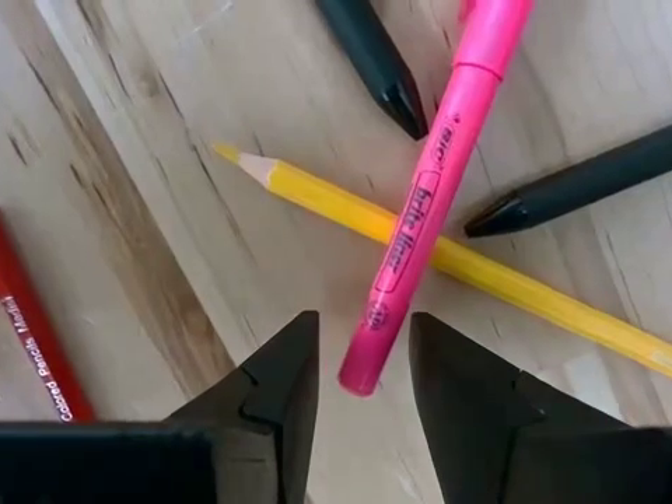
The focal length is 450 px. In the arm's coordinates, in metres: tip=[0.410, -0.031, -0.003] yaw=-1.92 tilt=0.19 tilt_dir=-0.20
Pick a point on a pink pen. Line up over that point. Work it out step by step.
Pink pen: at (472, 95)
Going straight down, the gripper lands at: (372, 334)
Gap right in the picture ≈ 0.018 m
Gap up in the picture ≈ 0.052 m
Picture right, in the arm's axes = (cos(yaw), sin(yaw)) = (cos(-1.92), sin(-1.92)) = (-0.342, -0.940)
Picture up, in the arm's axes = (-sin(yaw), cos(yaw)) = (0.940, -0.342)
Move = gap right × picture right + gap up × picture up = 0.018 × (-0.342, -0.940) + 0.052 × (0.940, -0.342) = (0.043, -0.035) m
Goal = tip + move = (0.410, -0.031) + (0.043, -0.035) = (0.453, -0.066) m
Length of the move = √(0.043² + (-0.035)²) = 0.055 m
Lined up to begin with (within 0.02 m)? 0.055 ≥ 0.02, so no
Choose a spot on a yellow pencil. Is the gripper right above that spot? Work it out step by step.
Yellow pencil: at (301, 188)
Going straight down, the gripper lands at: (372, 334)
Gap right in the picture ≈ -0.017 m
Gap up in the picture ≈ 0.034 m
Picture right, in the arm's axes = (cos(yaw), sin(yaw)) = (cos(-1.92), sin(-1.92)) = (-0.342, -0.940)
Picture up, in the arm's axes = (-sin(yaw), cos(yaw)) = (0.940, -0.342)
Move = gap right × picture right + gap up × picture up = -0.017 × (-0.342, -0.940) + 0.034 × (0.940, -0.342) = (0.038, 0.004) m
Goal = tip + move = (0.410, -0.031) + (0.038, 0.004) = (0.448, -0.027) m
Length of the move = √(0.038² + 0.004²) = 0.038 m
Lined up (within 0.02 m)? 0.038 ≥ 0.02, so no
